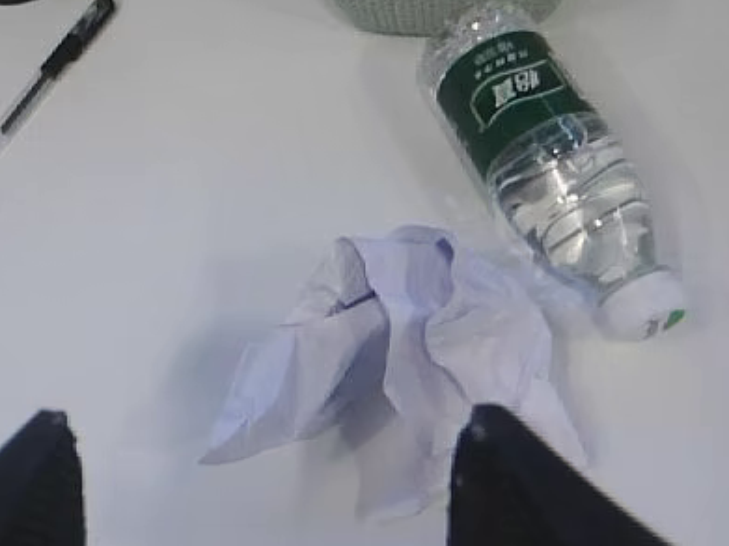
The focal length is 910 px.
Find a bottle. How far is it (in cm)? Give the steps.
Location: (547, 163)
Opposite edges: (449, 25), (668, 329)
Size in pixels = √((668 - 449)² + (329 - 25)²) = 375 px
Real size ≈ 17.1 cm
Depth = focal length · real size / size in pixels = 910 · 17.1 / 375 = 41.5 cm
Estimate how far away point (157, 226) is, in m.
0.479
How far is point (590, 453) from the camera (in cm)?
38.8
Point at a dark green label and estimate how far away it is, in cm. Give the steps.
Location: (511, 95)
Opposite edges: (454, 127), (558, 64)
Size in pixels = √((558 - 454)² + (127 - 64)²) = 122 px
Real size ≈ 5.4 cm
Depth = focal length · real size / size in pixels = 910 · 5.4 / 122 = 40.3 cm
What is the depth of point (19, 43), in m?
0.560
